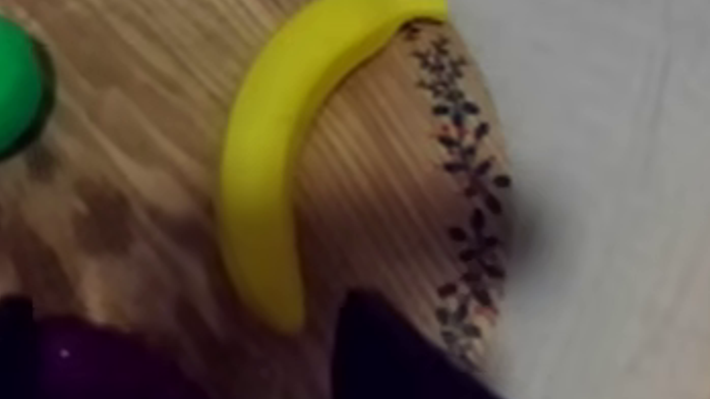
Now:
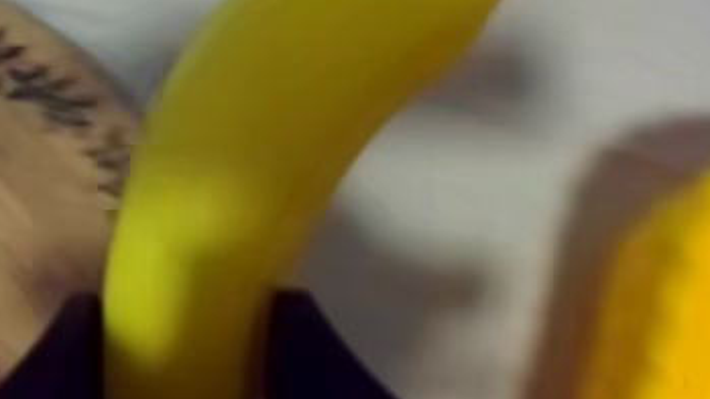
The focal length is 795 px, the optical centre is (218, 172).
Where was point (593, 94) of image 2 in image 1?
out of view
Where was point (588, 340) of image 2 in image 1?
out of view
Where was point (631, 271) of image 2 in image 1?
out of view
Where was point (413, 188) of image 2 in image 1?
[664, 134]
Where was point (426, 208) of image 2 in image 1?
[672, 152]
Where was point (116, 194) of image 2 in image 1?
[435, 92]
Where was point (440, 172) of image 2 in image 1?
[684, 125]
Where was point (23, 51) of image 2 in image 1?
out of view
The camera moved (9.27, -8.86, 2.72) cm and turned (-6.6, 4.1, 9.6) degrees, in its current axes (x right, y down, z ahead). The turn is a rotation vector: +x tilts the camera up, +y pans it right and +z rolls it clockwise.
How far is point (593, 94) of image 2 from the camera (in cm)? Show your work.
Match in image 1: out of view, so can't triangulate
Estimated depth ≈ 28.4 cm
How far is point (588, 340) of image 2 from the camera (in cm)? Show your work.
Match in image 1: out of view, so can't triangulate
Estimated depth ≈ 27.6 cm
